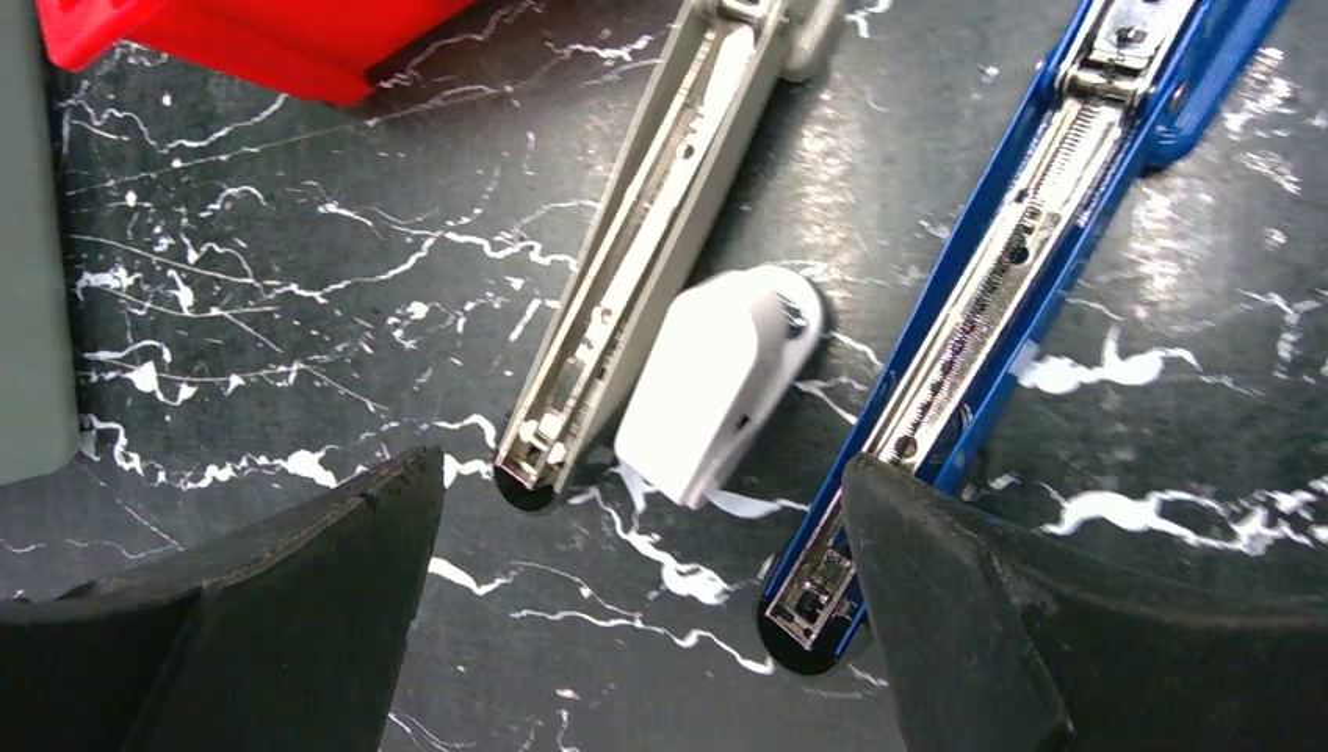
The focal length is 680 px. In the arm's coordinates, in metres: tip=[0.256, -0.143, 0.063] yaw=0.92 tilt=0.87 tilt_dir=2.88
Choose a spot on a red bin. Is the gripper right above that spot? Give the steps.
Red bin: pixel (296, 46)
Where the gripper would land: (668, 450)
Offset right in the image ≈ -0.124 m
Offset up in the image ≈ 0.115 m
Image right, in the arm's axes = (cos(yaw), sin(yaw)) = (cos(0.92), sin(0.92)) = (0.606, 0.796)
Image up, in the arm's axes = (-sin(yaw), cos(yaw)) = (-0.796, 0.606)
Move = offset right × image right + offset up × image up = -0.124 × (0.606, 0.796) + 0.115 × (-0.796, 0.606) = (-0.167, -0.029) m
New position = tip + move = (0.256, -0.143) + (-0.167, -0.029) = (0.089, -0.172) m
Length of the move = √((-0.167)² + (-0.029)²) = 0.169 m
Lined up (within 0.02 m)? 0.169 ≥ 0.02, so no
